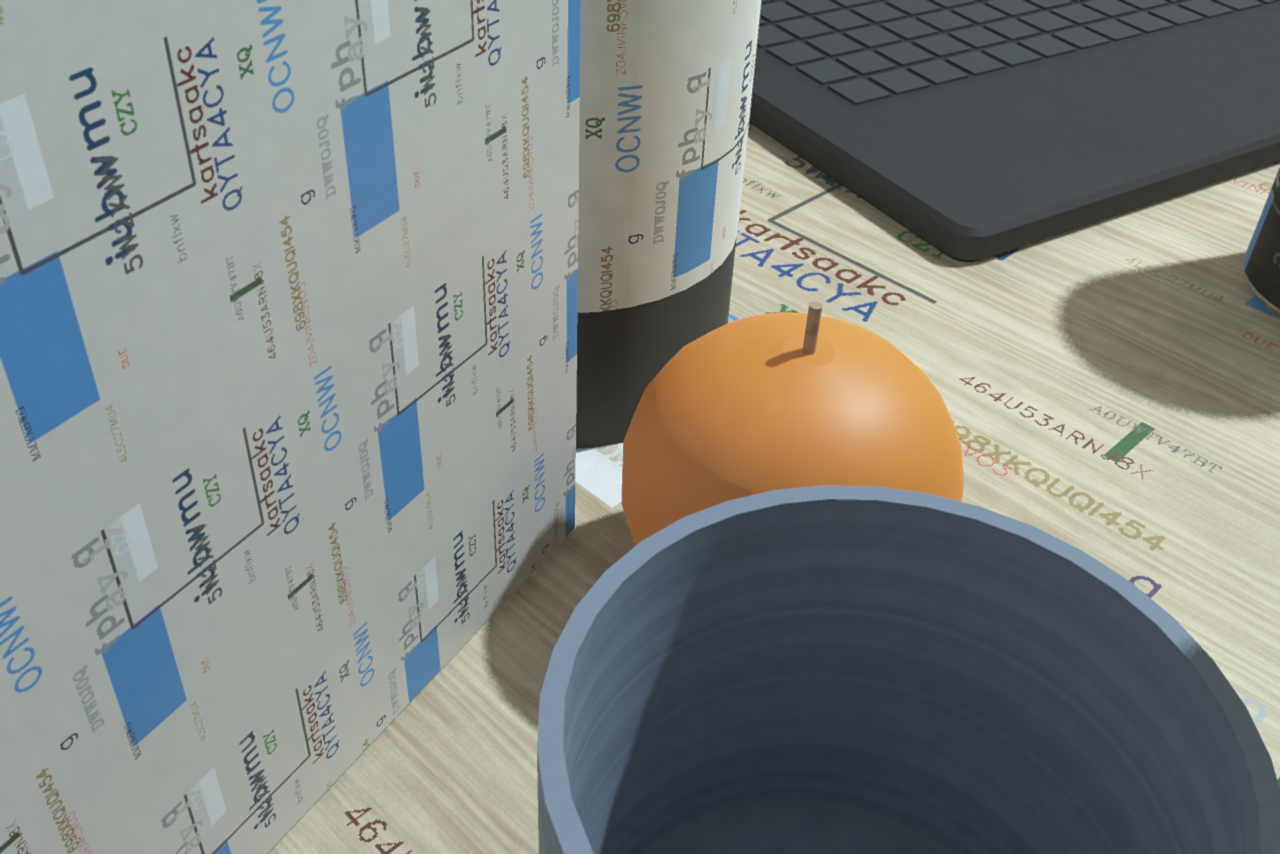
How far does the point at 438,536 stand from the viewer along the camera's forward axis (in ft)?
0.76

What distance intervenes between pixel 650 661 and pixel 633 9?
0.421 feet

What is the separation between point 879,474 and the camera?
0.22m

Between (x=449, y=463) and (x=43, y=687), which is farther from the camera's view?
(x=449, y=463)

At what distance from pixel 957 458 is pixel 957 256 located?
0.521ft

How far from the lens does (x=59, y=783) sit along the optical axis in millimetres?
166

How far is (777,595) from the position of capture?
0.19 meters

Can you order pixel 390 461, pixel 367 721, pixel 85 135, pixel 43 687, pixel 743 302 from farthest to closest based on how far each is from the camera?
1. pixel 743 302
2. pixel 367 721
3. pixel 390 461
4. pixel 43 687
5. pixel 85 135

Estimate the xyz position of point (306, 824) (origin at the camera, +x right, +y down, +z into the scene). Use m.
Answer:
(-0.059, 0.071, 0.224)

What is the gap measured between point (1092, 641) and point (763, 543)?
0.157ft

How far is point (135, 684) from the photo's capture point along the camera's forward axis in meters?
0.17

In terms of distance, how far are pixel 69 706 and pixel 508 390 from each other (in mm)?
98

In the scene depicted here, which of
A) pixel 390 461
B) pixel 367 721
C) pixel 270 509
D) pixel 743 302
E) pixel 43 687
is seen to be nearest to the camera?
pixel 43 687

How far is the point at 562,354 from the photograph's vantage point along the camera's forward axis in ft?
0.82

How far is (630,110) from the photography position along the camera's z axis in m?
0.26

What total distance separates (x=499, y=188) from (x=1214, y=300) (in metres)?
0.26

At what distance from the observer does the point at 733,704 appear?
206mm

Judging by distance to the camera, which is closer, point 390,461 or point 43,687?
point 43,687

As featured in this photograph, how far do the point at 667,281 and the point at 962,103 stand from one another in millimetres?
211

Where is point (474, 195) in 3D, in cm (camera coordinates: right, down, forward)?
(-2.7, -3.7, 20.2)

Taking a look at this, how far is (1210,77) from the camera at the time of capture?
1.561ft

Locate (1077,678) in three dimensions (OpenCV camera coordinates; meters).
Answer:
(0.063, 0.036, 0.181)

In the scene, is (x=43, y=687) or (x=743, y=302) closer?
(x=43, y=687)
